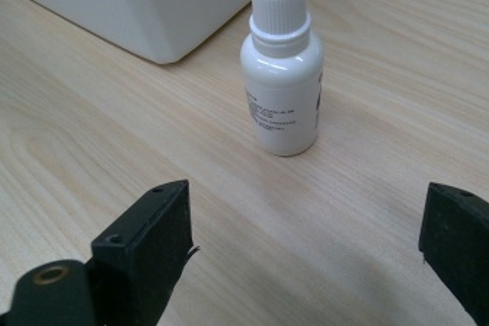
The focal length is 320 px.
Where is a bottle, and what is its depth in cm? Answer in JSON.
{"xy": [284, 80], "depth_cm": 11.2}
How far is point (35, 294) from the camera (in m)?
0.053
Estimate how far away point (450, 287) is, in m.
0.084
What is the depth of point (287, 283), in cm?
12.3
